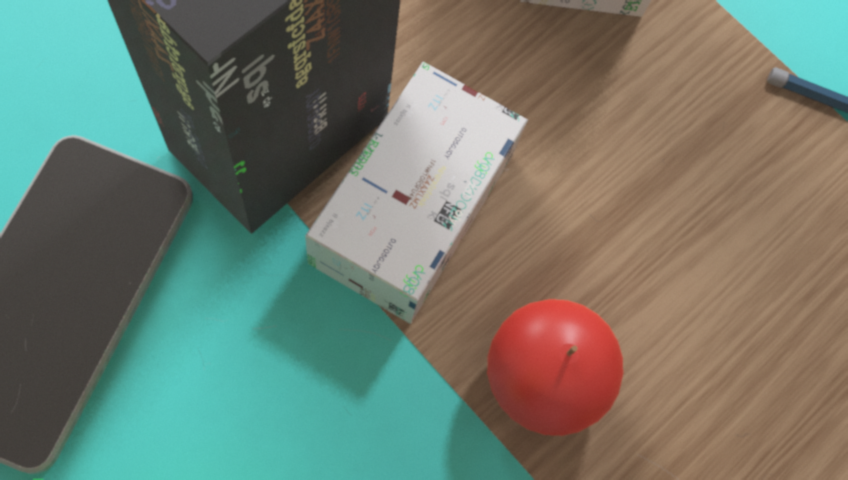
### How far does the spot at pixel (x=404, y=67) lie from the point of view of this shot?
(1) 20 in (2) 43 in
(1)

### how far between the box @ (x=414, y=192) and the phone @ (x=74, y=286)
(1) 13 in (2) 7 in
(2)

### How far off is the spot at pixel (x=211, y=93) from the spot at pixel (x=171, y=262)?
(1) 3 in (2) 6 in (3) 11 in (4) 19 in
(2)

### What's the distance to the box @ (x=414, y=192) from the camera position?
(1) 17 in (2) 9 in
(1)

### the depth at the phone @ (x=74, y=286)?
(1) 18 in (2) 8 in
(1)

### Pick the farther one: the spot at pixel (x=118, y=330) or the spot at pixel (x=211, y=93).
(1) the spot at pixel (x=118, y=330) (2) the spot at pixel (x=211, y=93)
(1)

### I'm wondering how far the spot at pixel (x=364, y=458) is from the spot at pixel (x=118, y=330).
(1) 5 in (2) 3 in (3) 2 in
(1)

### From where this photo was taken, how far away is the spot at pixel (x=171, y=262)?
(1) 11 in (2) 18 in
(2)

